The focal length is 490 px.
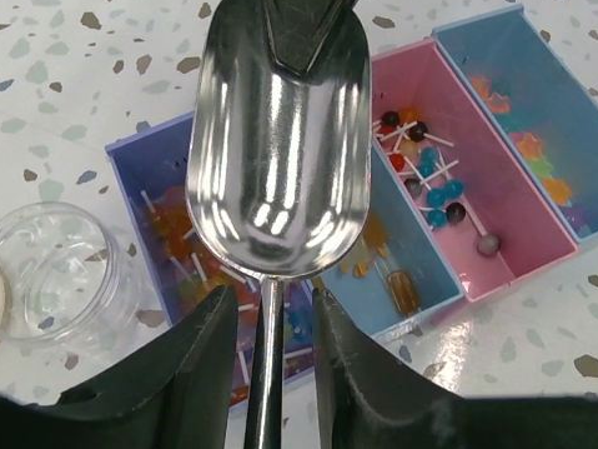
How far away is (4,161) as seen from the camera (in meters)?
0.366

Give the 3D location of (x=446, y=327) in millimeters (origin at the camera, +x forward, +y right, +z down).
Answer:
(323, 98, 68)

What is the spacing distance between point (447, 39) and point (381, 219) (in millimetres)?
135

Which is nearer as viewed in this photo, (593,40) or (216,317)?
(216,317)

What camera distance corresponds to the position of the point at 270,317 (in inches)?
5.13

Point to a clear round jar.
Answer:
(50,274)

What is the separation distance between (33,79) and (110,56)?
0.212 ft

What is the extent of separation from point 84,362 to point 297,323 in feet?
0.454

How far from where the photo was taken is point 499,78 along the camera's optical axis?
380 millimetres

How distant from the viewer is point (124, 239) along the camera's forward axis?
0.344 meters

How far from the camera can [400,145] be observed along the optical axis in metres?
0.366

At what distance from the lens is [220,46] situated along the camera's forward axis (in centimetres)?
17.0

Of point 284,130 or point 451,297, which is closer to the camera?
point 284,130

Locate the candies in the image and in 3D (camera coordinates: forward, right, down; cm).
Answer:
[430, 169], at (35.3, 9.5, -4.0)

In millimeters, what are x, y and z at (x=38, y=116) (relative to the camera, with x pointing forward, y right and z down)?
(382, -207, -85)

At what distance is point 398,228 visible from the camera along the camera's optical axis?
0.309 m

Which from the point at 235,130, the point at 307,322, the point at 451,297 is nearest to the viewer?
the point at 235,130

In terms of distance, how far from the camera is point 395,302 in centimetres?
32.0
